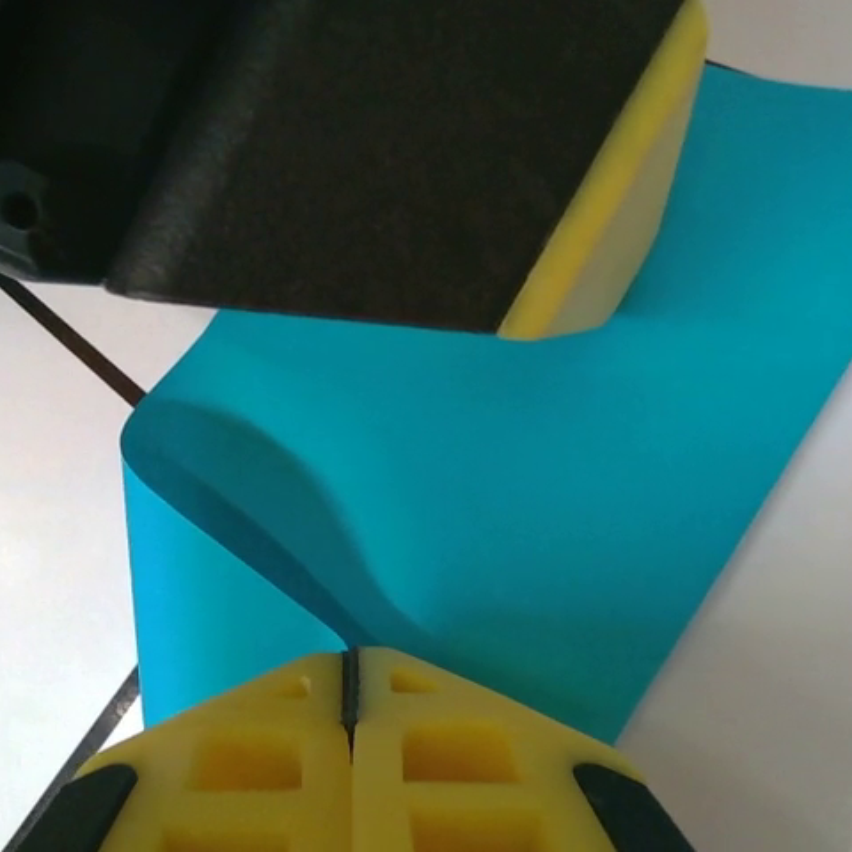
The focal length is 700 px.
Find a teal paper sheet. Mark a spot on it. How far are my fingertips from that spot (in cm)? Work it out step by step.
Where the fingertips would meet: at (352, 692), depth ~ 9.3 cm
Teal paper sheet: at (512, 513), depth ~ 10.6 cm
Forward = object depth - fingertip depth = 10.6 - 9.3 = 1.3 cm
Right of the fingertips ~ 2.5 cm
Down from the fingertips ~ -2.2 cm
Total distance = sqrt(forward**2 + right**2 + down**2) = sqrt(1.3**2 + 2.5**2 + (-2.2)**2) = 3.6 cm
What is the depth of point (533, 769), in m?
0.062
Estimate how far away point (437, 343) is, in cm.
11.6
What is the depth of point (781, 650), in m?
0.091
